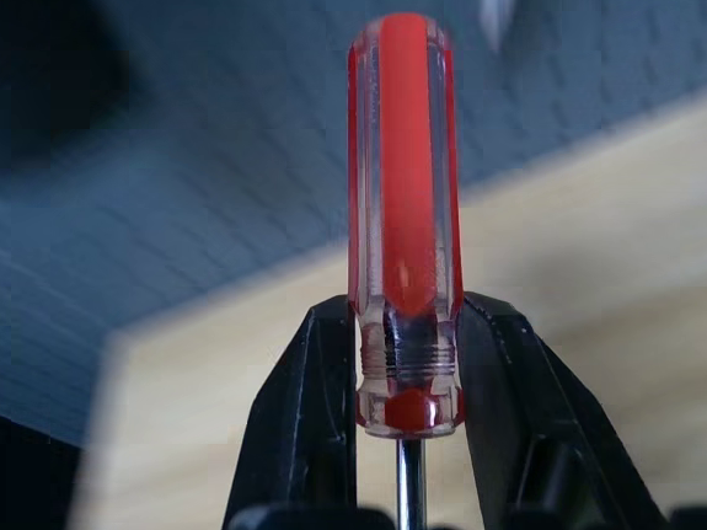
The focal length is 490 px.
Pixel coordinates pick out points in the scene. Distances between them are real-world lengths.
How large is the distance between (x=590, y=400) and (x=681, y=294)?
0.573 ft

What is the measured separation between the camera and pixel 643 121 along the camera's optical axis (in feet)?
0.873

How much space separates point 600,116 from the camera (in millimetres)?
268

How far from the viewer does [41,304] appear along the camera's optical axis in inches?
13.19

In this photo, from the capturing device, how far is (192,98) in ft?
0.762

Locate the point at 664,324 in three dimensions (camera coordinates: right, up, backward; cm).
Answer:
(13.3, -2.5, -20.1)

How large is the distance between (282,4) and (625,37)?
16.7 centimetres

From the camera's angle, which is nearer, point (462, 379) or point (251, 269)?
point (462, 379)

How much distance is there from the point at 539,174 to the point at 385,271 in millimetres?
212

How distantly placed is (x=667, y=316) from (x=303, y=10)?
204 millimetres

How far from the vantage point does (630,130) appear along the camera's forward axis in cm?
26.6

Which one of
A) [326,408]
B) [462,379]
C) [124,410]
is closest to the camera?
[326,408]

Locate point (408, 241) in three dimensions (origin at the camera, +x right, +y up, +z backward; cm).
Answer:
(1.1, 0.5, -9.8)

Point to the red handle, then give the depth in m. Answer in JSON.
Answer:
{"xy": [403, 207], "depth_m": 0.100}

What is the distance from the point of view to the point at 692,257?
212 mm

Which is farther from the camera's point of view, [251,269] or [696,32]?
[251,269]

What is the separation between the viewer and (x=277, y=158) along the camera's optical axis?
26.6cm

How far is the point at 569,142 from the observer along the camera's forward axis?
279mm
